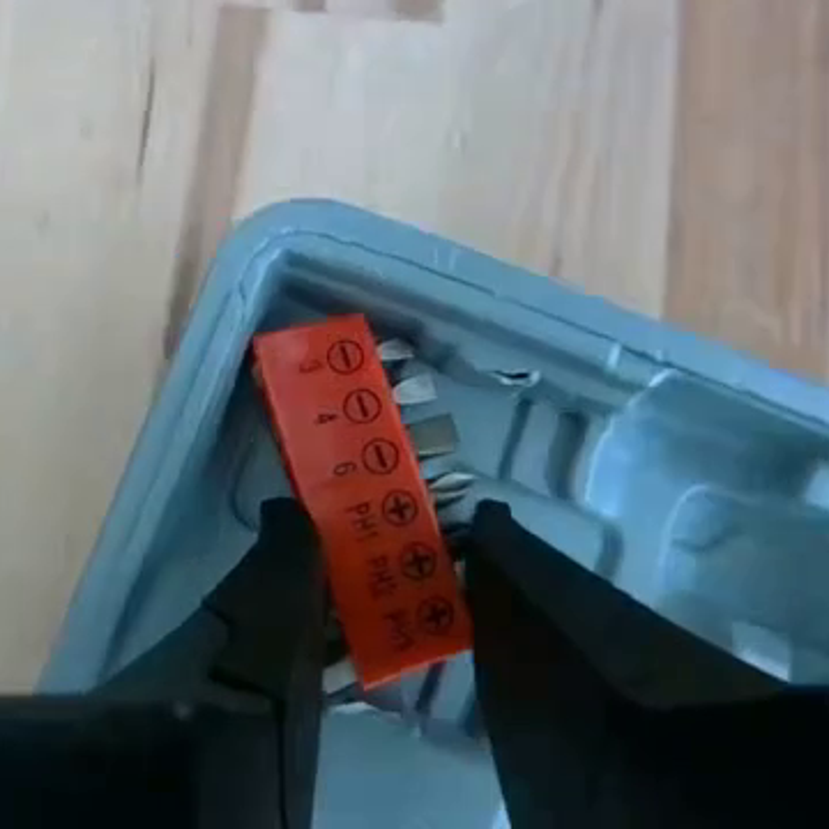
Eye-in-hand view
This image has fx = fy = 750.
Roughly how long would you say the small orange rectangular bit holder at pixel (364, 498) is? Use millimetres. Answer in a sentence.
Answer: In the real world, the longest dimension of the small orange rectangular bit holder at pixel (364, 498) is about 48 millimetres.
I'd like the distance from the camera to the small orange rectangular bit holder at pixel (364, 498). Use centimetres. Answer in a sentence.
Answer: In camera coordinates, the small orange rectangular bit holder at pixel (364, 498) has a depth of 9.9 centimetres.
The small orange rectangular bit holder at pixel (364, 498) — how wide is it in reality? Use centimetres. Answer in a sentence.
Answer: The width of the small orange rectangular bit holder at pixel (364, 498) is 1.6 centimetres.
